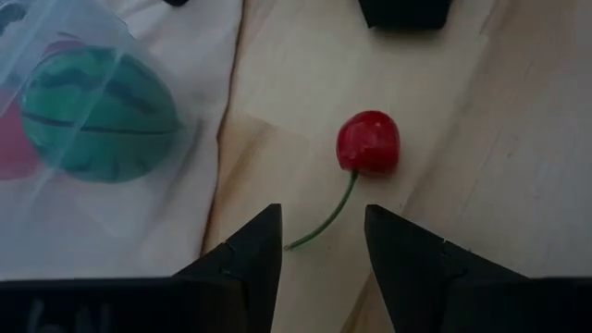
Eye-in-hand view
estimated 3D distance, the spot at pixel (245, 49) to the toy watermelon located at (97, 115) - 3.6 in
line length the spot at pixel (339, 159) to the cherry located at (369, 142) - 0.6 in
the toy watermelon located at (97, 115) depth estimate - 4.6 in
